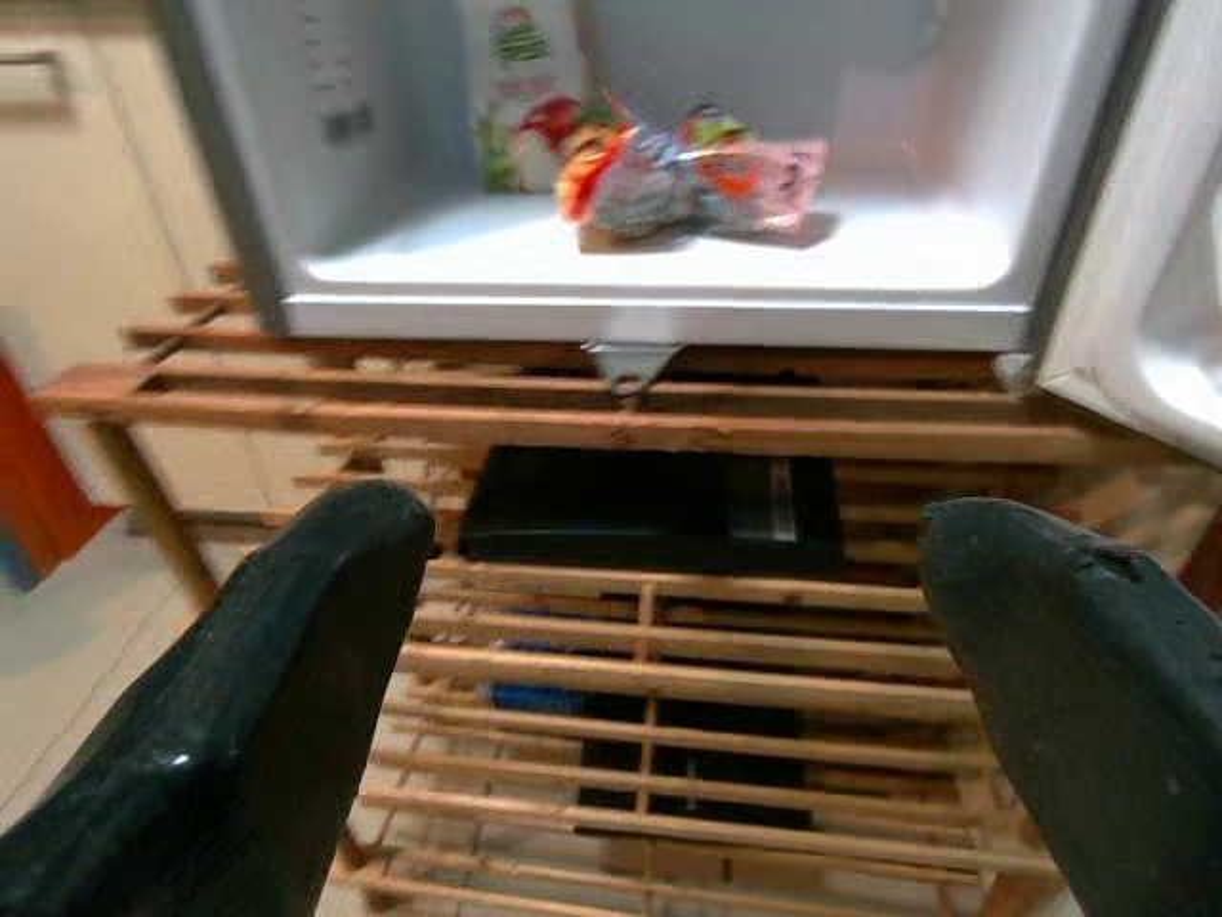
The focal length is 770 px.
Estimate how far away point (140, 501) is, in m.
0.438
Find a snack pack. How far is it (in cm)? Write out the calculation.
Position in the image: (524, 56)
Edges: (472, 99), (582, 87)
Apparent span = sqrt((582 - 472)^2 + (99 - 87)^2) = 111 px
Real span: about 6.6 cm
Depth = focal length * real span / apparent span = 770 * 6.6 / 111 = 45.8 cm
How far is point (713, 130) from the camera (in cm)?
41.6
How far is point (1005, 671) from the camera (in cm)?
8.5
